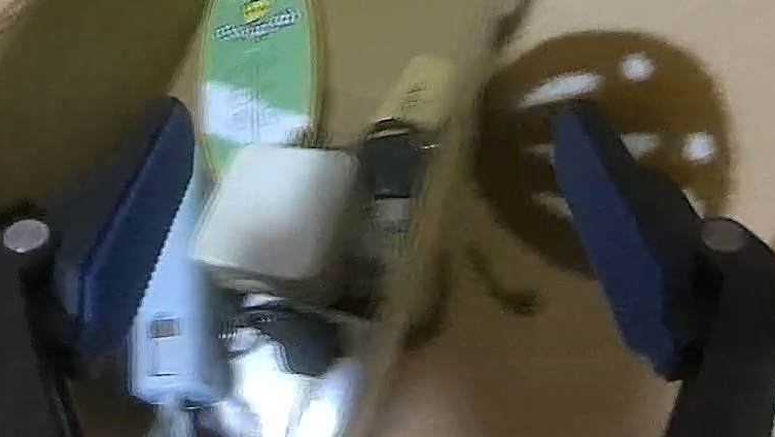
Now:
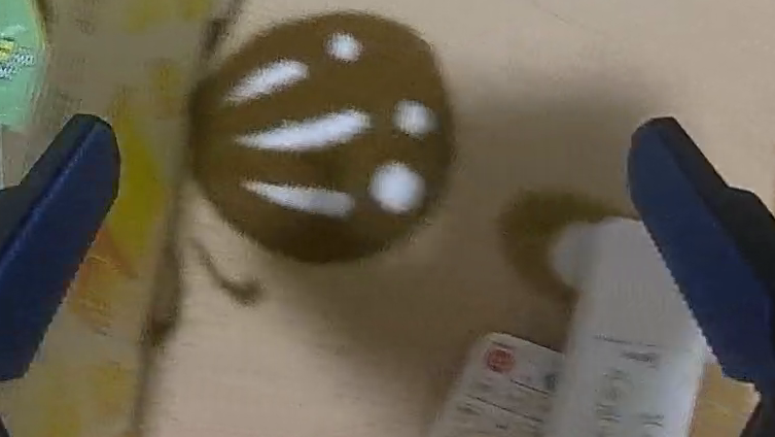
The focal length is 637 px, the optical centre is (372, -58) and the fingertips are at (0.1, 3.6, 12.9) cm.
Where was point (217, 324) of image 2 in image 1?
[483, 331]
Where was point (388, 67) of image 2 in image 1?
[677, 94]
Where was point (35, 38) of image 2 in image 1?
[297, 3]
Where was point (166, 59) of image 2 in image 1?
[462, 52]
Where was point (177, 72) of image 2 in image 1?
[470, 67]
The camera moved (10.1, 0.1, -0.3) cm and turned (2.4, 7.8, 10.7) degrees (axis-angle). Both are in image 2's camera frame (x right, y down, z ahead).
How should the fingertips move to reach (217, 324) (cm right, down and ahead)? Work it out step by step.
In image 1: (483, 331)
Lens distortion: too large to triangulate
Depth by eye ≈ 20.7 cm
Right of the camera ≈ -5.9 cm
Down from the camera ≈ 14.6 cm
From the fingertips = (right, down, depth) - fingertips = (-5.9, 14.6, 20.7) - (0.1, 3.6, 12.9) = (-6.0, 11.0, 7.8) cm
Between the fingers? no
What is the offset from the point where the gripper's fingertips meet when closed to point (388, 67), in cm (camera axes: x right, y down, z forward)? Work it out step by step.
In image 1: (677, 94)
Lens distortion: too large to triangulate
Depth by eye ≈ 26.4 cm
Right of the camera = (x - centre x) * depth / focal length = (388 - 372) * 26.4 / 637 = 0.7 cm
Down from the camera = (y - centre y) * depth / focal length = (67 - (-58)) * 26.4 / 637 = 5.2 cm
From the fingertips = (right, down, depth) - fingertips = (0.7, 5.2, 26.4) - (0.1, 3.6, 12.9) = (0.6, 1.6, 13.5) cm
Between the fingers? no
